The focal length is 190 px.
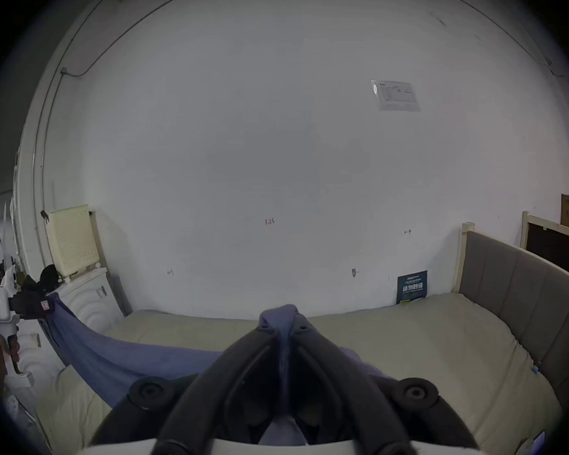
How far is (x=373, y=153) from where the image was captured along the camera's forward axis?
0.692 meters

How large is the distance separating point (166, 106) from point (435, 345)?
1610 millimetres

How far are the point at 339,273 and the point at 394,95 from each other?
2.880 ft

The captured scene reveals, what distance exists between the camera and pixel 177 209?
0.839 m

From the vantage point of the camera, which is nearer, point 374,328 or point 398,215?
point 374,328

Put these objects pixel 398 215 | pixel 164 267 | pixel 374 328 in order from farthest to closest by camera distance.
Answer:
pixel 164 267 → pixel 398 215 → pixel 374 328

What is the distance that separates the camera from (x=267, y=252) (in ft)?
2.686

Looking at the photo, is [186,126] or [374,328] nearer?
[374,328]

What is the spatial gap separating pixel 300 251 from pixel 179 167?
2.332ft

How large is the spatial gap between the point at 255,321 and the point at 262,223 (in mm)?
488

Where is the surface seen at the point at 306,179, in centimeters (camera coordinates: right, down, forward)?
(8.9, -19.6, 74.5)

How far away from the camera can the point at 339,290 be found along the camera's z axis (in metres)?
0.810

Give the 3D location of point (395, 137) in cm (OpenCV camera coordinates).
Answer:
(47.9, -40.1, 66.4)

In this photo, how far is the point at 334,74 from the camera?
0.643 metres

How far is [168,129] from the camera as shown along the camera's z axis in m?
0.768

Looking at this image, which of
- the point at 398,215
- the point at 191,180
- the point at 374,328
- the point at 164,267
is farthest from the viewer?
the point at 164,267

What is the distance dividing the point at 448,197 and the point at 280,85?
94.1 cm

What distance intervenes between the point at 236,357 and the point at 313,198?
28.60 inches

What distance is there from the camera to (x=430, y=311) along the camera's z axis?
596 mm

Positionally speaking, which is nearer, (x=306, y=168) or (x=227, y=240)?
(x=306, y=168)

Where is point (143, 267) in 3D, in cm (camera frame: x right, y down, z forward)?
(-89.3, 24.1, 94.8)

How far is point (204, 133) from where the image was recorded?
75.6cm

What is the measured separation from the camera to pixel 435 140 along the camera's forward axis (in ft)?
2.074
